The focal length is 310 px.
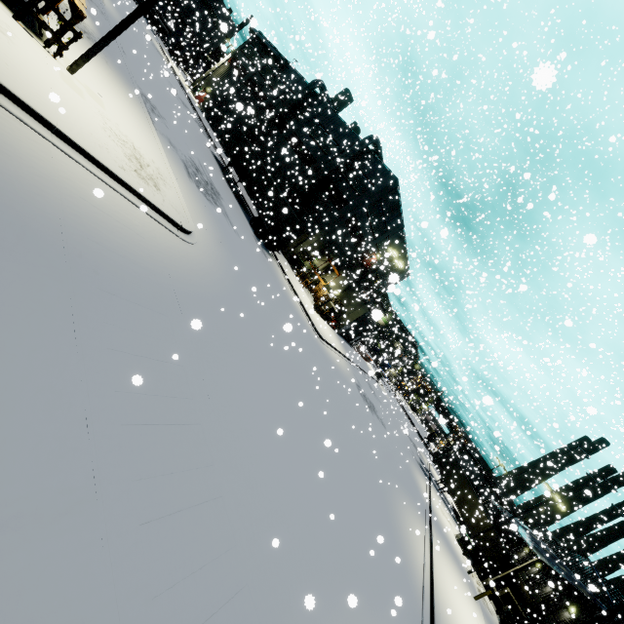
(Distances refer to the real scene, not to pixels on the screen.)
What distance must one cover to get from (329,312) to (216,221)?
1878 cm

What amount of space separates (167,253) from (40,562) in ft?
26.5

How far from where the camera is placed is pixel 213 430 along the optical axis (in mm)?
6688

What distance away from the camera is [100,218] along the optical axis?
7496 mm

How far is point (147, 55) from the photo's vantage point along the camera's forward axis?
32.3 metres

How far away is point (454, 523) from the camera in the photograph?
35.7 m

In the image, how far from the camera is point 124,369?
5.46 meters

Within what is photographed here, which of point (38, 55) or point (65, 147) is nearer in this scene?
point (65, 147)

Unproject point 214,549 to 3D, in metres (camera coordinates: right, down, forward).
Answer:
(-1.56, 3.81, 5.00)

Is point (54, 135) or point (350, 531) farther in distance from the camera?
point (350, 531)

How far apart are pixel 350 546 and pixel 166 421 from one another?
24.1 ft

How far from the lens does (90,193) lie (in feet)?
25.3

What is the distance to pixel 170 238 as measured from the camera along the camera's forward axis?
34.5 feet

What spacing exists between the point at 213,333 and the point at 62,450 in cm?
555

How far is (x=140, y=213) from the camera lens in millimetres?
9625

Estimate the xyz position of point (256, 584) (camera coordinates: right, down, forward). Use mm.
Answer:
(-947, 4684, 5363)

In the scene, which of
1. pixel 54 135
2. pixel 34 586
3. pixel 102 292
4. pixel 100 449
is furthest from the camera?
pixel 54 135

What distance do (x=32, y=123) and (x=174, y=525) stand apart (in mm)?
8958

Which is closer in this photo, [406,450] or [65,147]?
[65,147]

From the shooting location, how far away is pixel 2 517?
3.03 m

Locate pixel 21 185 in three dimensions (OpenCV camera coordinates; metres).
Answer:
(-5.39, -2.34, 5.79)

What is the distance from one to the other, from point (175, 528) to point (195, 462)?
1.21 meters

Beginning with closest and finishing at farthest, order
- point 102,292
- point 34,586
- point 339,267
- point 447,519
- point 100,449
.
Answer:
point 34,586 < point 100,449 < point 102,292 < point 447,519 < point 339,267
